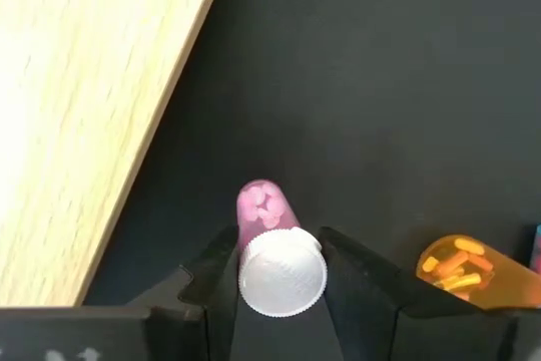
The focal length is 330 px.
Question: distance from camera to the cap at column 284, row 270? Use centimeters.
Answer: 8.8cm

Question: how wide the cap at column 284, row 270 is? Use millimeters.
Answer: 24mm

